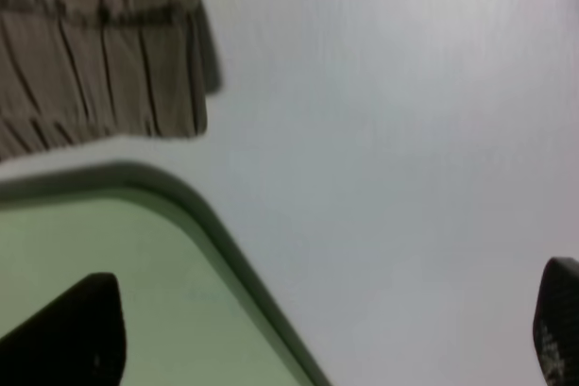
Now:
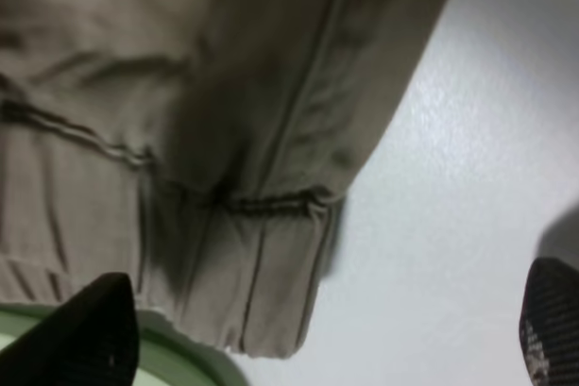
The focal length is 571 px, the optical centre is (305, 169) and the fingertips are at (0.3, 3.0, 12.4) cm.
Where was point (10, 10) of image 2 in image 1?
out of view
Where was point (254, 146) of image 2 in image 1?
out of view
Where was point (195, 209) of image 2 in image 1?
[93, 29]
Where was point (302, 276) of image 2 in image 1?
[181, 69]
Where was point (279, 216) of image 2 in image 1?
[149, 25]
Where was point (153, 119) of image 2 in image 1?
out of view
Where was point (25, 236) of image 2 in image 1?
[7, 94]
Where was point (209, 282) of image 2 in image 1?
[120, 85]
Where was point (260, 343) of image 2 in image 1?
[169, 126]
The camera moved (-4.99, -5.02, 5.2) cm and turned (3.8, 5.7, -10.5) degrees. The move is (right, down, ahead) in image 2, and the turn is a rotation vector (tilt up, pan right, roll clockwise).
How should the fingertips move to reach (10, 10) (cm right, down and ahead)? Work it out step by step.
Same point in image 1: out of view, so can't triangulate
Depth ≈ 12.3 cm
Right of the camera = (x − centre x) × depth / focal length = (10 − 305) × 12.3 / 571 = -6.4 cm
Down from the camera = (y − centre y) × depth / focal length = (10 − 169) × 12.3 / 571 = -3.4 cm
Offset = (right, down, depth) − fingertips = (-6.4, -3.4, 12.3) − (0.3, 3.0, 12.4) = (-6.7, -6.4, -0.1) cm
If I closed now, would that point be between the fingertips? no
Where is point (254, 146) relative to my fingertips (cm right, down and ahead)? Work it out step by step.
Same point in image 1: out of view, so can't triangulate
Depth ≈ 10.4 cm
Right of the camera = (x − centre x) × depth / focal length = (254 − 305) × 10.4 / 571 = -0.9 cm
Down from the camera = (y − centre y) × depth / focal length = (146 − 169) × 10.4 / 571 = -0.4 cm
Offset = (right, down, depth) − fingertips = (-0.9, -0.4, 10.4) − (0.3, 3.0, 12.4) = (-1.2, -3.4, -2.0) cm
If I closed now, would that point be between the fingertips? no
